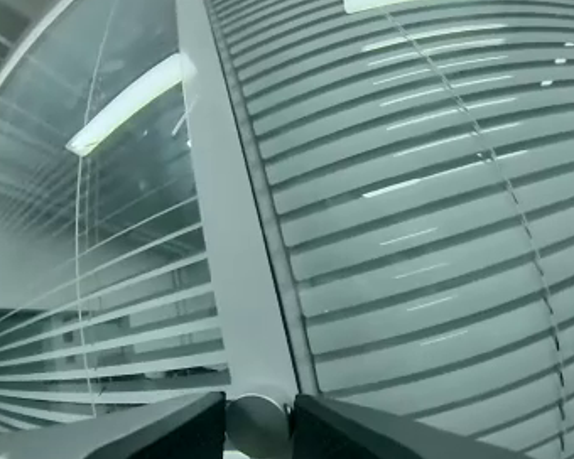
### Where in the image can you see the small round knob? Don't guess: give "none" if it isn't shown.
(x=254, y=424)

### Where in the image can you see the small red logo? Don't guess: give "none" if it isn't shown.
none

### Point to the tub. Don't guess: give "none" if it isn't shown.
none

